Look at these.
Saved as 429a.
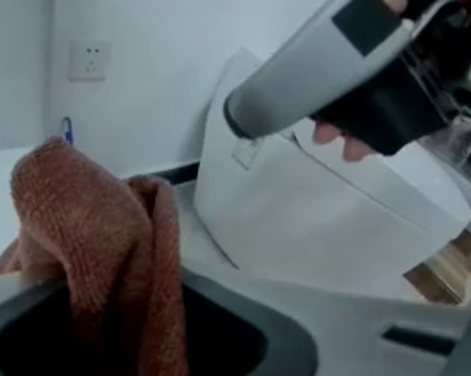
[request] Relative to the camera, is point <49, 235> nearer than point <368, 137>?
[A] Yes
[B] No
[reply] A
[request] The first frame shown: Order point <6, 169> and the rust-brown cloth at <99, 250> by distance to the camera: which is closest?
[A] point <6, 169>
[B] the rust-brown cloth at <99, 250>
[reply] B
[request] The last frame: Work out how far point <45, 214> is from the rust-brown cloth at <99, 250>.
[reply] 20 mm
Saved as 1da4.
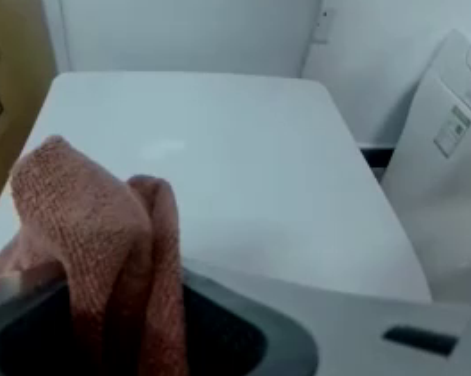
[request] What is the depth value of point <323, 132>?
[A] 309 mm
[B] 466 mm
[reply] A
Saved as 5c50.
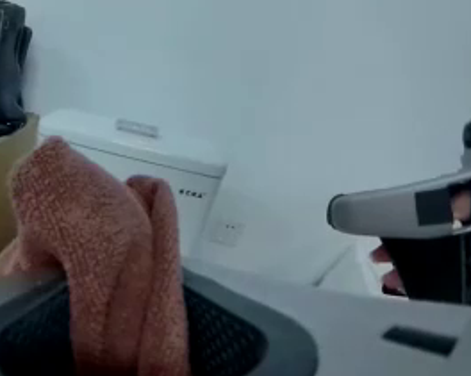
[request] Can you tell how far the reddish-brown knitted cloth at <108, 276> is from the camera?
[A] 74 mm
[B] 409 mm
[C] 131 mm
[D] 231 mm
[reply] A
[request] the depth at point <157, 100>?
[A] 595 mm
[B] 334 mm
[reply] A
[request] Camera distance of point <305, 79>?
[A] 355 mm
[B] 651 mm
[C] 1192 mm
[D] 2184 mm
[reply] B
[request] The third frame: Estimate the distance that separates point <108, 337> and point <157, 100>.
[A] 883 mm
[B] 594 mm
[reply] B
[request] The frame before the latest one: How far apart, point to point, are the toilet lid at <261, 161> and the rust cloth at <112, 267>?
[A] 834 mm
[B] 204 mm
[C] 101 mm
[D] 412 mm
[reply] B
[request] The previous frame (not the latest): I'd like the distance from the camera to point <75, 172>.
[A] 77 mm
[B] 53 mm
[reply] A
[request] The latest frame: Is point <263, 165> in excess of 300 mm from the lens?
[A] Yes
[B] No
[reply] A
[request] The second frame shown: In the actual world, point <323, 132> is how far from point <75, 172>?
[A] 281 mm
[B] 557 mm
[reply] A
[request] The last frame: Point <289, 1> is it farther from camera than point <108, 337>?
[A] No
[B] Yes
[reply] B
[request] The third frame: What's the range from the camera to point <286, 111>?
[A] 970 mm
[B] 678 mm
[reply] B
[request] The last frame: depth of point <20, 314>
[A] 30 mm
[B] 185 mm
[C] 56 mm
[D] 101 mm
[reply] C
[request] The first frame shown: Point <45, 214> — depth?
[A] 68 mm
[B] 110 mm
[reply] A
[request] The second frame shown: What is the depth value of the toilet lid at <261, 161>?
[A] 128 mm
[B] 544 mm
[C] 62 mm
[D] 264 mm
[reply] D
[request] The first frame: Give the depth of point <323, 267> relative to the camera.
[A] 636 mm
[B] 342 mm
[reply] A
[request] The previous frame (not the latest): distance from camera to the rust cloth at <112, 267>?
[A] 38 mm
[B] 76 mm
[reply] B
